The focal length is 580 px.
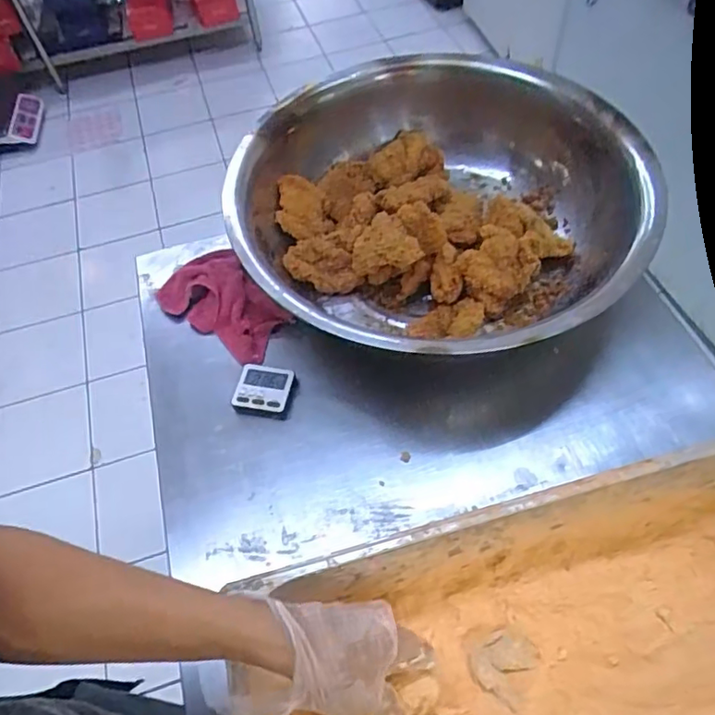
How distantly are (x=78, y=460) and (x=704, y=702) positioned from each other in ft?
5.962

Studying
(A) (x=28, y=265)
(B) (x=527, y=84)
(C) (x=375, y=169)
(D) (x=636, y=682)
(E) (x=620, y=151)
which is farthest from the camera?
(A) (x=28, y=265)

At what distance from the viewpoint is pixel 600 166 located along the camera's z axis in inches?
31.01

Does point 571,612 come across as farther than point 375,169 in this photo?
No

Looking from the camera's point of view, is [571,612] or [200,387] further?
[200,387]

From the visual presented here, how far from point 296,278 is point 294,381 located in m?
0.166

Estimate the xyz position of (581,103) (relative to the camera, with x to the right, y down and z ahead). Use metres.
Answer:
(0.315, -0.357, 0.817)

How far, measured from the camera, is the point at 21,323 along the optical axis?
2.251m

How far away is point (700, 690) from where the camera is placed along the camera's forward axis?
532 mm

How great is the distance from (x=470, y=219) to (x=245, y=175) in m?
0.348

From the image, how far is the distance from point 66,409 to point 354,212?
1.547 m

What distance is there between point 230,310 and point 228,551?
0.349m

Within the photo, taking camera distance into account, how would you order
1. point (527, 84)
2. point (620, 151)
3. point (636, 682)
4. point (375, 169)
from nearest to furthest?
1. point (636, 682)
2. point (620, 151)
3. point (527, 84)
4. point (375, 169)

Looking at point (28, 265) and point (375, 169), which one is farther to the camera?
point (28, 265)

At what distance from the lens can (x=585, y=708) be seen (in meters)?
0.528

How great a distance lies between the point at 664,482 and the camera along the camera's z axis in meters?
0.548

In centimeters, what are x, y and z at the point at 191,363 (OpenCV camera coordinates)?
(-23.5, 0.9, 82.2)

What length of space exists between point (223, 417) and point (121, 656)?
1.265 feet

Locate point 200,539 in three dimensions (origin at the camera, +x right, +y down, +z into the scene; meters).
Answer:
(-0.178, 0.207, 0.661)

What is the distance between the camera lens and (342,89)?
918 millimetres

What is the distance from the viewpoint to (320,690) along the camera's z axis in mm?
404

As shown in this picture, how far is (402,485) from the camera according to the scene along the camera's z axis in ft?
2.250

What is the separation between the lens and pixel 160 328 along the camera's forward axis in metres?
0.857
